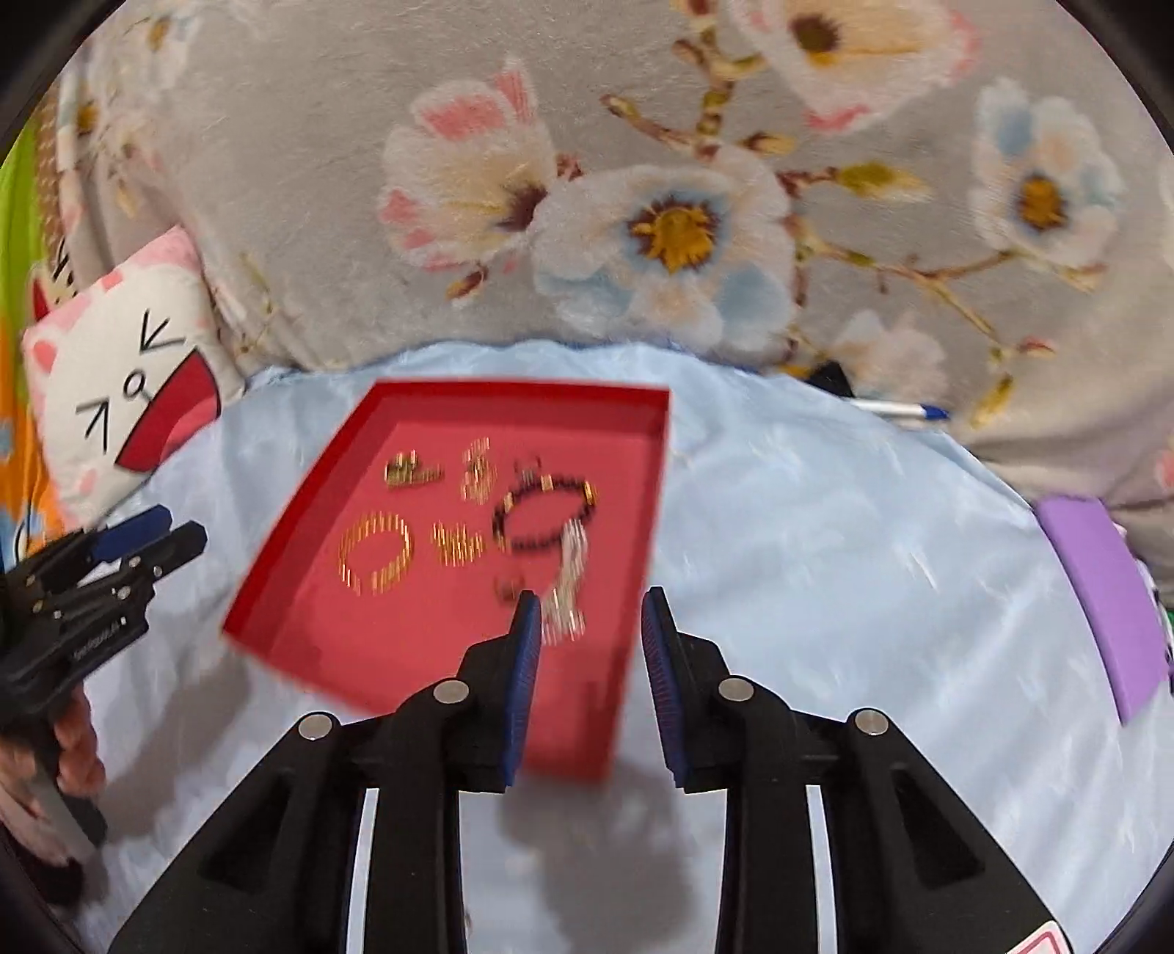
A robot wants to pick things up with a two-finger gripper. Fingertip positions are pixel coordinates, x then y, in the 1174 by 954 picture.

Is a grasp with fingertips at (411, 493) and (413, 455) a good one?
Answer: Yes

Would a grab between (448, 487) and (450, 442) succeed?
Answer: No

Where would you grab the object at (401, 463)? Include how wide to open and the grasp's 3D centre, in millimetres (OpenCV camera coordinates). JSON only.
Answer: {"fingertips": [[384, 502], [431, 452]], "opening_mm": 55, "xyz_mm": [-140, -13, 329]}

